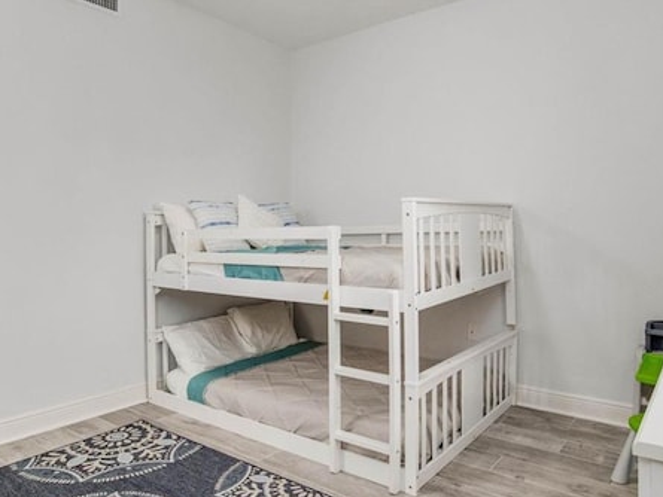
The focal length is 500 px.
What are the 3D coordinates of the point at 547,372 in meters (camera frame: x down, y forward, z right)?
(0.70, 2.83, 1.22)

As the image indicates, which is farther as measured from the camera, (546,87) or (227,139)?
(227,139)

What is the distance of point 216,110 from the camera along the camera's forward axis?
3371 millimetres

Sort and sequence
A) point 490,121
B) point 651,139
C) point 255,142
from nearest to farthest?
1. point 651,139
2. point 490,121
3. point 255,142

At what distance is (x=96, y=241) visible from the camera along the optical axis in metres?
2.76

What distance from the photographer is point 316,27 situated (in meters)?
3.46

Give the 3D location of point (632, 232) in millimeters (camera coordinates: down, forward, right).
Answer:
(-82, 2538, 1532)

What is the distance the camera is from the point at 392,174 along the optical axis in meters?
3.37

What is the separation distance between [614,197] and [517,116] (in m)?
0.69

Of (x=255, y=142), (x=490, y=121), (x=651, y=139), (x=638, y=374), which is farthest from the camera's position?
(x=255, y=142)

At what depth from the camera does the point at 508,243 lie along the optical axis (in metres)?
2.83

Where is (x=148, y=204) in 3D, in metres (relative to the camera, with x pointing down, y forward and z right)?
(-0.26, 2.98, -1.09)

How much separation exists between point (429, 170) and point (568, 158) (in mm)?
825

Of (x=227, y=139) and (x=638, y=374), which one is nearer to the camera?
(x=638, y=374)

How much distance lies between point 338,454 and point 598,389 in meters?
1.49

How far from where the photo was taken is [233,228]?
9.44 feet

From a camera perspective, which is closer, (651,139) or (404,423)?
(404,423)

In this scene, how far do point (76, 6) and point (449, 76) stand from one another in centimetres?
215

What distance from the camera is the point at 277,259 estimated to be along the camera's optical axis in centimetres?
237

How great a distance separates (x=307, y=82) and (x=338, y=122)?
470 millimetres

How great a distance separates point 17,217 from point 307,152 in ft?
6.71

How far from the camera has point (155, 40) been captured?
299cm

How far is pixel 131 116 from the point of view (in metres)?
2.88
